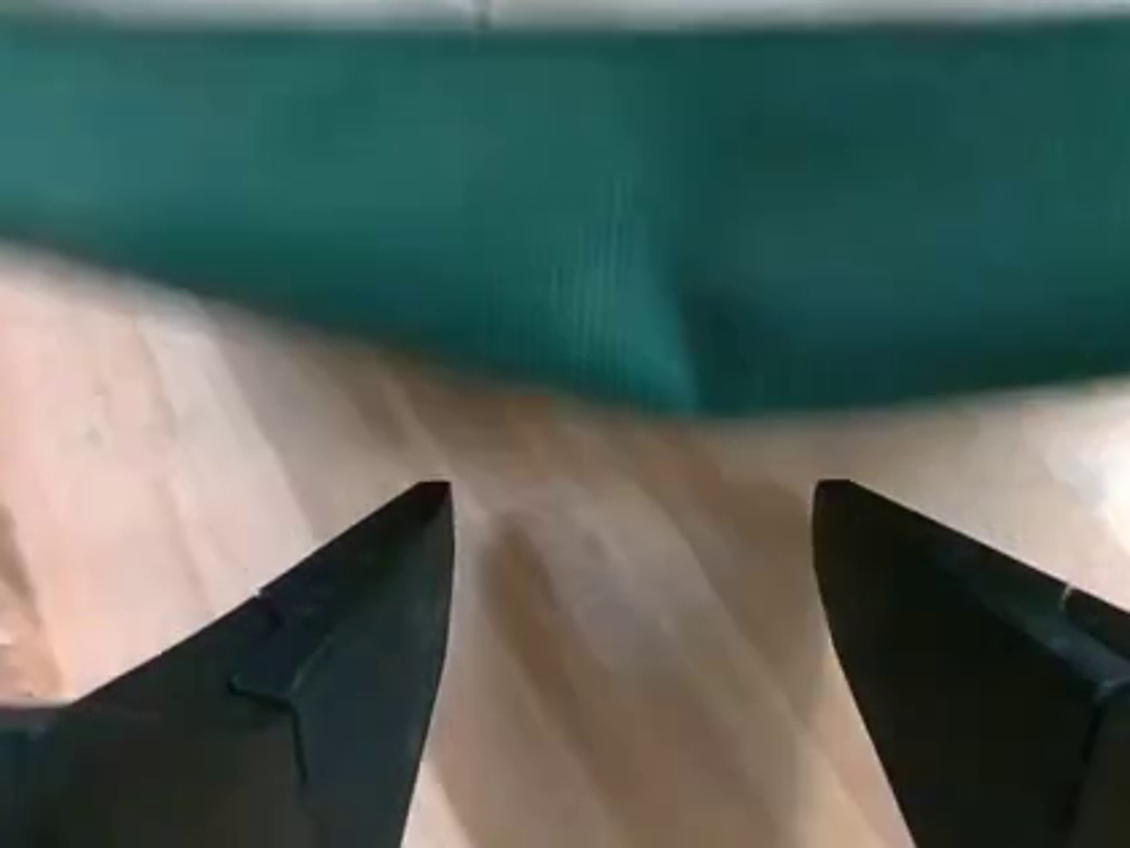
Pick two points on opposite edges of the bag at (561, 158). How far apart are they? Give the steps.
True span ≈ 5.2 cm
Opposite edges: (560, 30), (565, 388)
Span in the image = √((565 - 560)² + (388 - 30)²) = 358 px
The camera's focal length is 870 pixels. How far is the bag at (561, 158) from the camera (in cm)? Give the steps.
Depth = focal length · true span / span in the image = 870 · 5.2 / 358 = 12.6 cm
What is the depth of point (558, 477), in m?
0.122
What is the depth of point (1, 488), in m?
0.142
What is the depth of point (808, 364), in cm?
11.3
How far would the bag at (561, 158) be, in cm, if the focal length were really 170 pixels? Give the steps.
Depth = focal length · true span / span in the image = 170 · 5.2 / 358 = 2.5 cm
